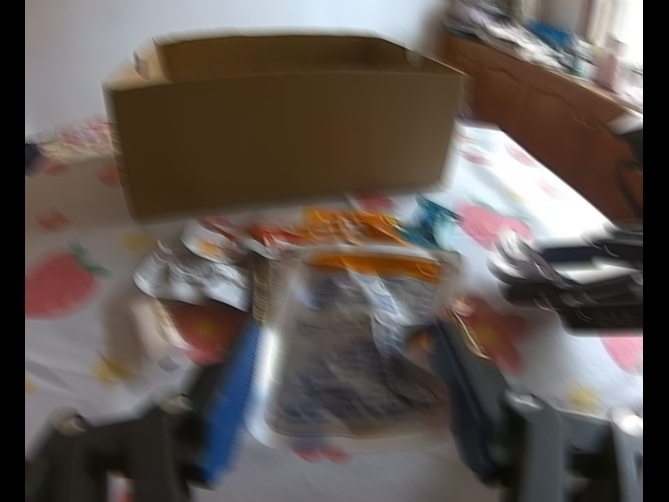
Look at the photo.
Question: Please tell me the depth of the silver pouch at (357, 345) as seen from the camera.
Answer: 11.3 centimetres.

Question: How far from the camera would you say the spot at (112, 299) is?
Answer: 23.1 centimetres.

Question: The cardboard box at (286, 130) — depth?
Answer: 28.7 centimetres.

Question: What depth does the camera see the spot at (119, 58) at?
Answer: 153.1 centimetres.

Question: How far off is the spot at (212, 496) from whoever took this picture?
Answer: 14.3 centimetres.

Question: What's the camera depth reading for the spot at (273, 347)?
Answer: 12.0 centimetres.

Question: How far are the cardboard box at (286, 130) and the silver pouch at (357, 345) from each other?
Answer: 21.8 centimetres.

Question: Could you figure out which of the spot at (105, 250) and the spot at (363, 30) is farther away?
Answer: The spot at (363, 30).

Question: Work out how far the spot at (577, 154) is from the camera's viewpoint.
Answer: 128.0 centimetres.

